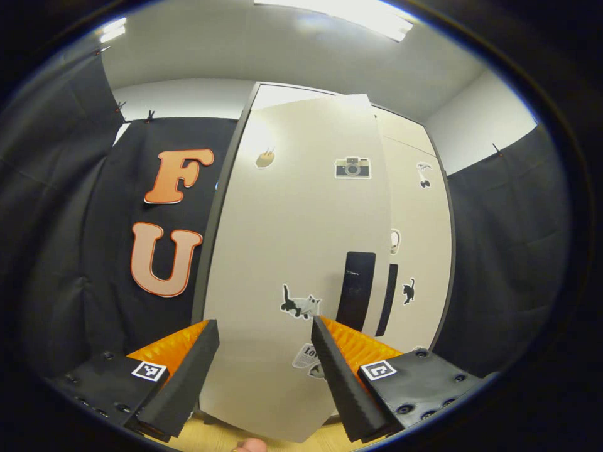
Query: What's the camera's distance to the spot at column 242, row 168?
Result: 33.3cm
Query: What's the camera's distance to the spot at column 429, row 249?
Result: 35.7cm
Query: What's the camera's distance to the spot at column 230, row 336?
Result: 25.3cm
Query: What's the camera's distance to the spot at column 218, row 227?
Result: 30.2cm
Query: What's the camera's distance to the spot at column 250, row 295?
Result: 27.5cm
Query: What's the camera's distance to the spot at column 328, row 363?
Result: 9.5cm
